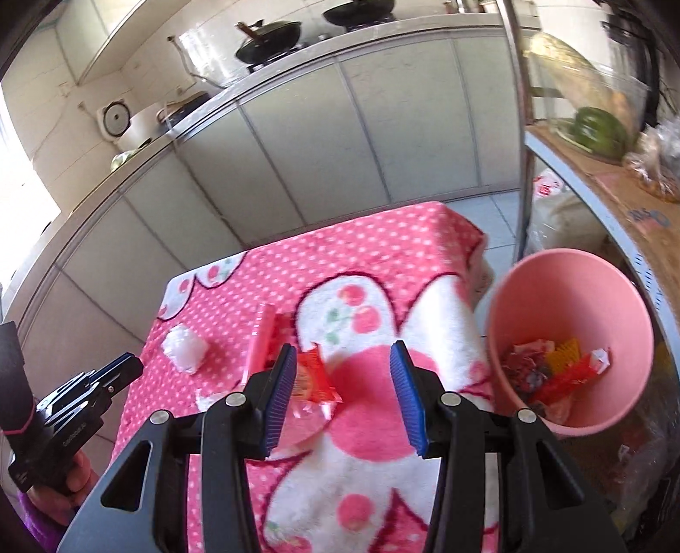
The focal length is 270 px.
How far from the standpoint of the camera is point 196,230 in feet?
3.391

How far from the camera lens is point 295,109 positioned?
81.3 cm

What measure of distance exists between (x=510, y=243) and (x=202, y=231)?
1.256m

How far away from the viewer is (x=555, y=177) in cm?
63.2

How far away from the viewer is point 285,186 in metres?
1.070

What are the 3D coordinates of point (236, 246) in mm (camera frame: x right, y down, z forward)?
(-533, -155, 1295)

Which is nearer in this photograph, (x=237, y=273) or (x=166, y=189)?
(x=237, y=273)

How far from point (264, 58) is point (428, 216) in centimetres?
110.0

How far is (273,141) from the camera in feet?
3.000

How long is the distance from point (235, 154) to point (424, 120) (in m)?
0.744

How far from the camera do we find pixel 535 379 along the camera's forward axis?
30.7cm

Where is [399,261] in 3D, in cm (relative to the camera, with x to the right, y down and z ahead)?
(6.8, -1.7, 29.7)

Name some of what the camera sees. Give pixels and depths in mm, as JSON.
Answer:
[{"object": "rigid pink plastic stick", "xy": [259, 341], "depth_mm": 279}, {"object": "crumpled white tissue wad", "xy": [186, 348], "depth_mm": 283}, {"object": "pink polka-dot bench cover", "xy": [384, 237], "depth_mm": 326}, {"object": "slippery red crinkly wrapper", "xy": [313, 378], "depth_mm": 211}, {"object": "pink plastic bin", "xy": [566, 281], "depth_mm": 263}]

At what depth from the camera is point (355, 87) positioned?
73.8cm

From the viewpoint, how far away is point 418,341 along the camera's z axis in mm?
229

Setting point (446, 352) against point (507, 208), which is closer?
point (446, 352)

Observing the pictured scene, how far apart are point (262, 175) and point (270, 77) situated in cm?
42.6

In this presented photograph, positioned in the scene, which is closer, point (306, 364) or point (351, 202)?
point (306, 364)
